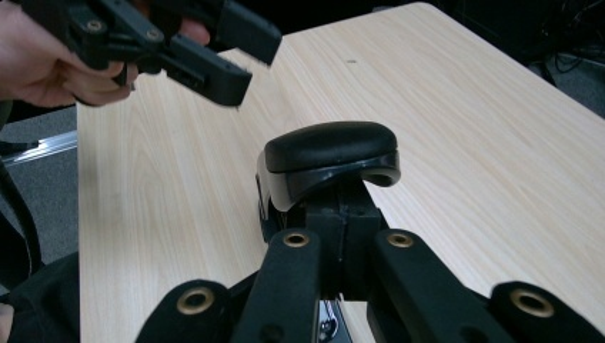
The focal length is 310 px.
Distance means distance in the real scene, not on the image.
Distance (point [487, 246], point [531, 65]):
1.567 meters.
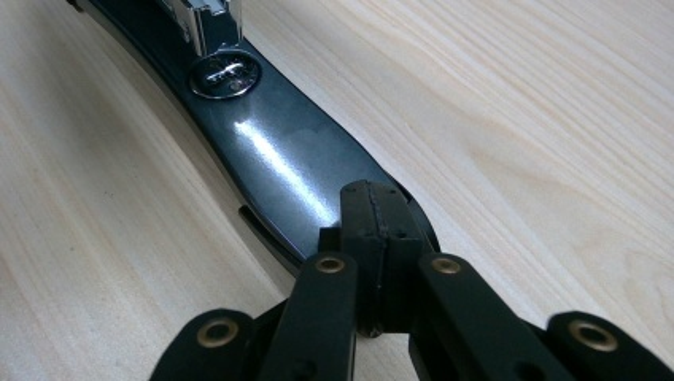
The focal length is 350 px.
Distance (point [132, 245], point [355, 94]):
0.110 meters.
